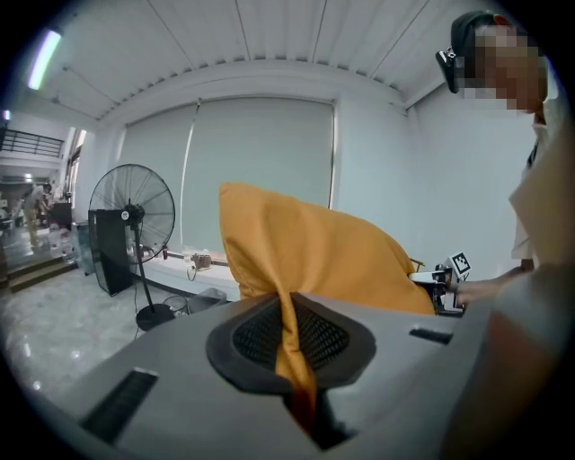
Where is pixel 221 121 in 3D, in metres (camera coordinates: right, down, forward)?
(-0.771, -1.305, 1.336)

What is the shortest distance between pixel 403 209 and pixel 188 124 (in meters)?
2.931

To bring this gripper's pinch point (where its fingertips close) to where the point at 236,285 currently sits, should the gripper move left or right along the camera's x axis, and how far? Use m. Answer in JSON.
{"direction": "left", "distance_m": 0.501}

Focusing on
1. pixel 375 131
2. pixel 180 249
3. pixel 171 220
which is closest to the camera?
pixel 171 220

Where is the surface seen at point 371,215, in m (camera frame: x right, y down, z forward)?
(0.927, -0.134, 1.301)

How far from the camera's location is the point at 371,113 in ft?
3.916

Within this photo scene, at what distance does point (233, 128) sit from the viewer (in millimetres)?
1352

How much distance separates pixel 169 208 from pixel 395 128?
2638 millimetres

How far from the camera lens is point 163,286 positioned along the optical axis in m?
1.292

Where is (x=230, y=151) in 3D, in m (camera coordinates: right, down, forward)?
(-0.615, -0.875, 1.381)

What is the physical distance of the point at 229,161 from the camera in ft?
4.567

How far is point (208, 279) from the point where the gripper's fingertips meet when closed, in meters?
1.521

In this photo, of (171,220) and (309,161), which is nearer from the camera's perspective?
(171,220)

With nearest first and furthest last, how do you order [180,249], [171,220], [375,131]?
[171,220], [375,131], [180,249]

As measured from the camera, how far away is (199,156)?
53.99 inches

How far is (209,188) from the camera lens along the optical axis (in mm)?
1415

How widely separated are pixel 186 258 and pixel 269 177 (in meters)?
1.351

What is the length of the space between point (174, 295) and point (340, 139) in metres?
2.625

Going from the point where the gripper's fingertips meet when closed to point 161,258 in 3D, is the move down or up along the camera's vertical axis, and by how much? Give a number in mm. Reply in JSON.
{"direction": "down", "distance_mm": 351}

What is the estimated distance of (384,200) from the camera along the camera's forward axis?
50.91 inches

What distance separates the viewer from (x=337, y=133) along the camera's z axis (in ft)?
4.263

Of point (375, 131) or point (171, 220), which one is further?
point (375, 131)

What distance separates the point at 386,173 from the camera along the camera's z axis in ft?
4.156

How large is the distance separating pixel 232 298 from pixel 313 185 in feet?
4.997

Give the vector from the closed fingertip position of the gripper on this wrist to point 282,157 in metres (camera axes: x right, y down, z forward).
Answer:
(-0.027, -0.829, 1.297)

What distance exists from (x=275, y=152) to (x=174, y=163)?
1.298 metres
